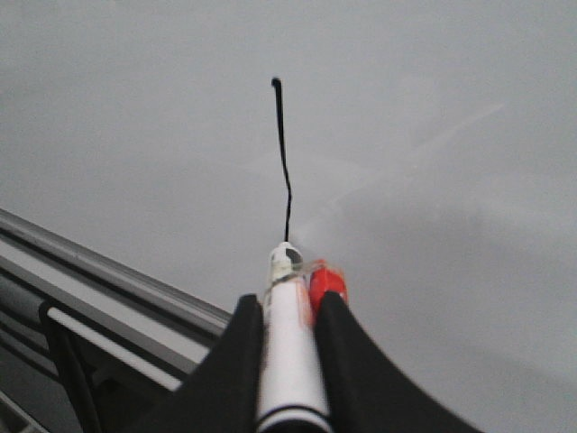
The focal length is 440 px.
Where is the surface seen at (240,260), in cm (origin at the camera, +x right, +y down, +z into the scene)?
(-2.9, 3.0, 24.5)

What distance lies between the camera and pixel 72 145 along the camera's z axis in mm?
326

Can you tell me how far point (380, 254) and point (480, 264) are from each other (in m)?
0.043

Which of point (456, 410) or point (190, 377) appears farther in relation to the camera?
point (456, 410)

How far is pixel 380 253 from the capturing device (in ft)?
0.685

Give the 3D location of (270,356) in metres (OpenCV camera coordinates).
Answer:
(-0.004, 0.030, 0.090)

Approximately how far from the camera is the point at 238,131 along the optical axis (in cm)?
25.1

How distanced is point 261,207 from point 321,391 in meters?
0.166

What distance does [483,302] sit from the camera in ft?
0.625

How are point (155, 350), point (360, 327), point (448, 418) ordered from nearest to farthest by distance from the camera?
point (448, 418) < point (360, 327) < point (155, 350)

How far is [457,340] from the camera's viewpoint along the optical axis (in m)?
0.192

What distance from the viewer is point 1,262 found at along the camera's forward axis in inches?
16.08

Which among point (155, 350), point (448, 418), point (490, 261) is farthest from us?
point (155, 350)

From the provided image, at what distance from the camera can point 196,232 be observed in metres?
0.262

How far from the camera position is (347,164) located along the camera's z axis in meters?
0.217

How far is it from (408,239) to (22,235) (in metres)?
0.303

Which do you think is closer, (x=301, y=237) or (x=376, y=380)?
(x=376, y=380)

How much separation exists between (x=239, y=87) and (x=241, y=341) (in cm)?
18.9

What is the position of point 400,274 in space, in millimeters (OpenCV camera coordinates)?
(50, 31, 205)

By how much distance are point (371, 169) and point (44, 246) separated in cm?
26.3

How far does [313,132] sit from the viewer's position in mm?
225

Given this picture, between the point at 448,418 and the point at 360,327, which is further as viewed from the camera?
the point at 360,327
